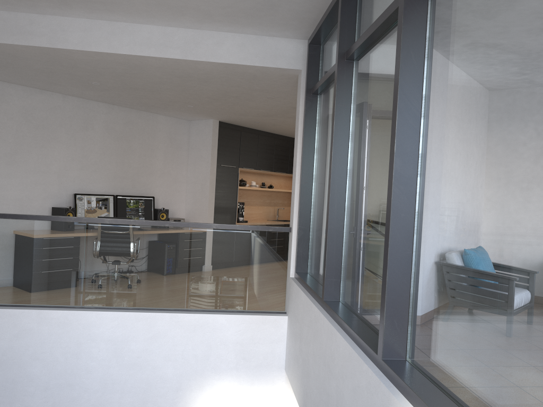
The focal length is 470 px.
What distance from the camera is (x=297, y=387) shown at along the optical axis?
4.08m

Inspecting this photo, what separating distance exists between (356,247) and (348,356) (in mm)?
783

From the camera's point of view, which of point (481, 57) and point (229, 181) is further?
point (229, 181)

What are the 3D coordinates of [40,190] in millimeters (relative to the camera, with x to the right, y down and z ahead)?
(-3237, -182, 6576)

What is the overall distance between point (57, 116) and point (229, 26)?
351 cm

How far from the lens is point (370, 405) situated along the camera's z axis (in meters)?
2.27

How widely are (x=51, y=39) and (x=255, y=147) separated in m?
5.12

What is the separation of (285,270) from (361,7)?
104 inches

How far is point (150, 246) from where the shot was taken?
15.4ft

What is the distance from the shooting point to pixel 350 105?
11.4ft

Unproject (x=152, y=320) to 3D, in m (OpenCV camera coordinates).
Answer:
(-1.17, 1.15, 4.62)

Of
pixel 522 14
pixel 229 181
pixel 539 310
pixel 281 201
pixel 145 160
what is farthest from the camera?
pixel 281 201

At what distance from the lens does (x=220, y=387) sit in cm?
472

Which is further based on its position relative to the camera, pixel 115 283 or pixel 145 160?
pixel 145 160

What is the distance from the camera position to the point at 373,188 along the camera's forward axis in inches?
114

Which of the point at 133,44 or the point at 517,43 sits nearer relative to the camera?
the point at 517,43

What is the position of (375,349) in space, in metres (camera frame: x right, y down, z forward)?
(0.53, 0.75, 2.42)

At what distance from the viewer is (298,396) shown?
403cm

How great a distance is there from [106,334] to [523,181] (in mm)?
4137

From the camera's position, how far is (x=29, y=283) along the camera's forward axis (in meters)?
4.58

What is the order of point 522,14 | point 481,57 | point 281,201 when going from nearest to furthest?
point 522,14 < point 481,57 < point 281,201

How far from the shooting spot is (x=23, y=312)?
4.48m

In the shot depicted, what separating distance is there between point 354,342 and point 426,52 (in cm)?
161
